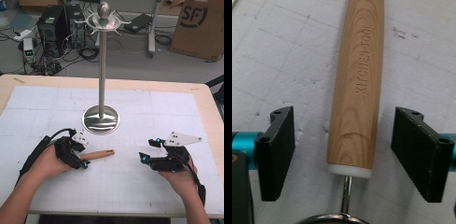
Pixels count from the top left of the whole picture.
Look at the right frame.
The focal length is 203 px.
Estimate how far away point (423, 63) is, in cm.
11.8
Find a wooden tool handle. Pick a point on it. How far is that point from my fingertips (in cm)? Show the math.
Where the fingertips would meet: pixel (341, 125), depth ≈ 11.4 cm
Wooden tool handle: pixel (359, 84), depth ≈ 9.5 cm
Ahead = object depth - fingertip depth = 9.5 - 11.4 = -1.9 cm
Right of the fingertips ≈ 0.7 cm
Down from the fingertips ≈ -2.0 cm
Total distance = √(ahead² + right² + down²) = √((-1.9)² + 0.7² + (-2.0)²) = 2.8 cm
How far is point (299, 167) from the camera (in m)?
0.106
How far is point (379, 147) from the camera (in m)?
0.108
